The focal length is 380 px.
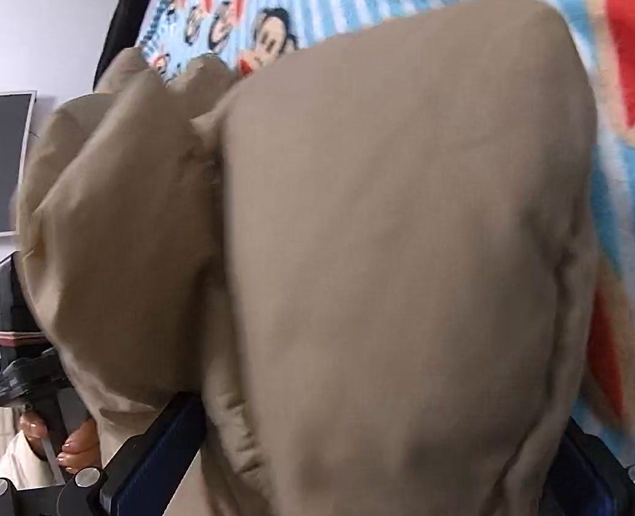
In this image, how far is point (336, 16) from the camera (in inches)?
6.95

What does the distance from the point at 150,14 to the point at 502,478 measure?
85.4cm

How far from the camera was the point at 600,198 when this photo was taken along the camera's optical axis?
0.084 m

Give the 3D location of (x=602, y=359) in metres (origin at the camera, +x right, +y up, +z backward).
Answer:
(0.084, -0.029, -0.085)

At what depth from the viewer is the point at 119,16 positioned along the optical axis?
0.641 meters

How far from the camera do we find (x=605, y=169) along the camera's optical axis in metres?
0.082

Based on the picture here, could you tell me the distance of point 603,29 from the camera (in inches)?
2.89

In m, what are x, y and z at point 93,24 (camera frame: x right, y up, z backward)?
(-1.332, 1.358, -1.568)

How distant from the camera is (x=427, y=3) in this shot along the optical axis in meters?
0.130

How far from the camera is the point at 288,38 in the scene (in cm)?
21.4

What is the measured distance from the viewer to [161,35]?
470 mm

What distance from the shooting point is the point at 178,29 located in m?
0.412

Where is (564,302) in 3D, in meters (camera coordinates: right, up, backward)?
(0.049, -0.008, -0.063)
